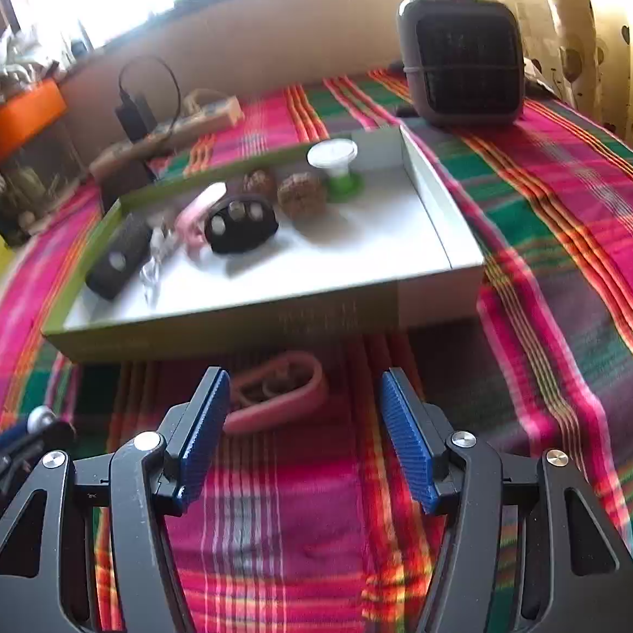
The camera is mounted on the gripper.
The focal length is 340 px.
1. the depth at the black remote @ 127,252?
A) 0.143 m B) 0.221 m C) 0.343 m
B
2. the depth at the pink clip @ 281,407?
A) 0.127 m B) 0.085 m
A
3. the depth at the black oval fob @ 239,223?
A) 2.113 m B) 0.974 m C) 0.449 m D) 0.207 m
D
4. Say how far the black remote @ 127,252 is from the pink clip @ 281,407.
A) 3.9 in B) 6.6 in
B
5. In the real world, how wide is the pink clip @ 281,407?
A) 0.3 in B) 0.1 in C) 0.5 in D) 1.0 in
D
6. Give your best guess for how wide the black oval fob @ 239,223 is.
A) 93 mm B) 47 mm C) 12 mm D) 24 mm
B
